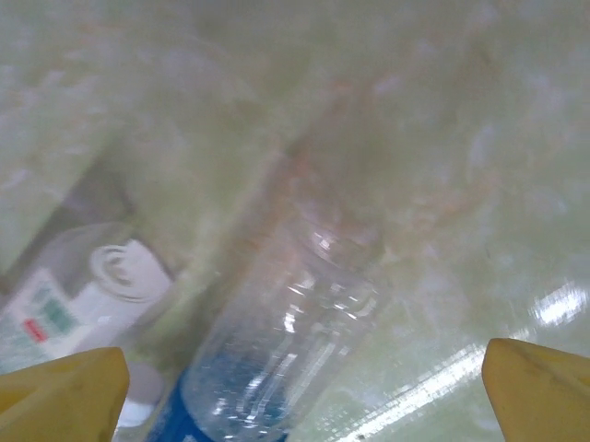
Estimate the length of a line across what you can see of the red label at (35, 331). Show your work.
Actual span ≈ 1.2 cm
Opposite edges: (26, 320), (43, 340)
Span in pixels = √((43 - 26)² + (340 - 320)²) = 26 px
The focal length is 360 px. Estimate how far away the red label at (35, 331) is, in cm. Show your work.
Distance from the camera = focal length × actual span / span in pixels = 360 × 1.2 / 26 = 16.6 cm
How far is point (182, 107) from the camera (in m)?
0.204
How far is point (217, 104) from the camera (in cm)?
20.0
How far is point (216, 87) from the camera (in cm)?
19.8
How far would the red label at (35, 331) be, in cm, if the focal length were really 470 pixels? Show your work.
Distance from the camera = focal length × actual span / span in pixels = 470 × 1.2 / 26 = 21.7 cm
